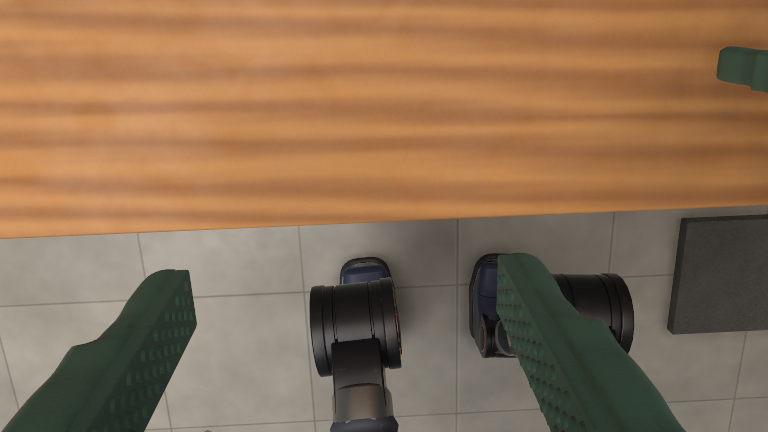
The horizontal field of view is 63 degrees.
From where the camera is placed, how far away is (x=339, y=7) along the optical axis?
34.5cm

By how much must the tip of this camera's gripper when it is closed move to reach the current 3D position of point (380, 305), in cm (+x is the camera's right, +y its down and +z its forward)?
(0.6, 8.6, 57.1)

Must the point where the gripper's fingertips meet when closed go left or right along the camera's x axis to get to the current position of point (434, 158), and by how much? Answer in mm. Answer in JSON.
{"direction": "right", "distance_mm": 41}

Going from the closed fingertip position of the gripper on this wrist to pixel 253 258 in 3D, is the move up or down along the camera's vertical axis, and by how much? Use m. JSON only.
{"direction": "down", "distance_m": 0.061}

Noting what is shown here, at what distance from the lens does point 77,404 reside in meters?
0.107

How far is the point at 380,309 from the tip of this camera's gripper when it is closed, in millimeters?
575

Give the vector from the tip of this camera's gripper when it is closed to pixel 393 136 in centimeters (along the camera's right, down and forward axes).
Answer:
(1.6, -6.7, 20.2)

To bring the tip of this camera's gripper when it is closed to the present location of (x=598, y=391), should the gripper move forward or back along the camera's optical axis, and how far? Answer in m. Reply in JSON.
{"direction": "back", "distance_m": 0.062}

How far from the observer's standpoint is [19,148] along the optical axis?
1.190 ft

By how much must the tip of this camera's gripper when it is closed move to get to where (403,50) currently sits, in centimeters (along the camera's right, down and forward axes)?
(2.1, -11.4, 18.6)

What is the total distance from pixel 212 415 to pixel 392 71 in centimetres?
112.2

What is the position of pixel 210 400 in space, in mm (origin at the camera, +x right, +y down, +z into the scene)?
(-358, 381, 1283)

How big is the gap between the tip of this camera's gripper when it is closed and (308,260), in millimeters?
1035

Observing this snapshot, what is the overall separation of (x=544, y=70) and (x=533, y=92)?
0.014 metres

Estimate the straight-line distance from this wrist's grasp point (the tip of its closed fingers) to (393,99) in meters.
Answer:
0.214

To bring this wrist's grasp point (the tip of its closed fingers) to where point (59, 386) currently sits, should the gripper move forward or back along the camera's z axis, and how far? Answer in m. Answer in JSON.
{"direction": "back", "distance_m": 0.055}

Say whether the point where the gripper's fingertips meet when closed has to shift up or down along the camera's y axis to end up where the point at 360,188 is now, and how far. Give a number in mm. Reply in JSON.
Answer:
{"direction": "up", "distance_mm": 37}

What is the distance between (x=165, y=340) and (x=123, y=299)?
45.70 inches

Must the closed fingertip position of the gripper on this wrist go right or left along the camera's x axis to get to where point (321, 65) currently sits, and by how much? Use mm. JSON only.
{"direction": "left", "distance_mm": 25}

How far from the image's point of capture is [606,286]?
0.761 metres
